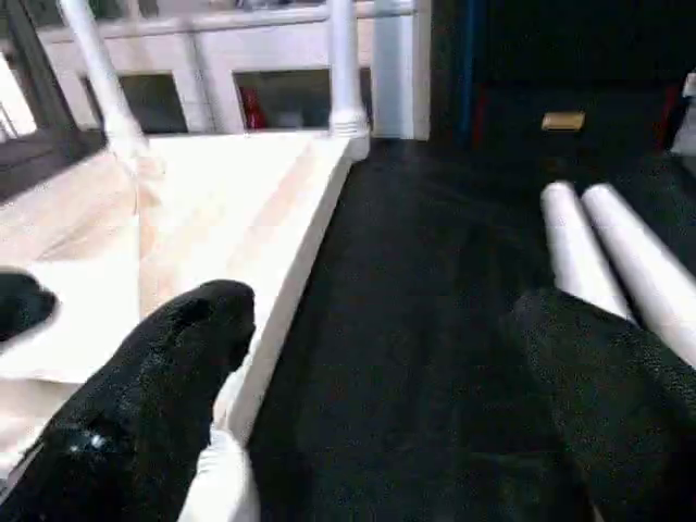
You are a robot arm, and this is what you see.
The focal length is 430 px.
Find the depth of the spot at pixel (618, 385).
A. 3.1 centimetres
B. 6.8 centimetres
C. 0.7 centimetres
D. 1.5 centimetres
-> B.
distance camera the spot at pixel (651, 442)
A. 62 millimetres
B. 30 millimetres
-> A.
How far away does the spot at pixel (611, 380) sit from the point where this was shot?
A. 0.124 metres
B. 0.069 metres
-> B.
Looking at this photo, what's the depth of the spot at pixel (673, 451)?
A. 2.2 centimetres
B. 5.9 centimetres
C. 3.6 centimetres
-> B.
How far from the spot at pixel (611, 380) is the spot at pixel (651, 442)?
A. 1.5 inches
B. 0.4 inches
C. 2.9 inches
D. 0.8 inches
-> B.
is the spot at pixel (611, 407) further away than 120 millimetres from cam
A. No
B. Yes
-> A.
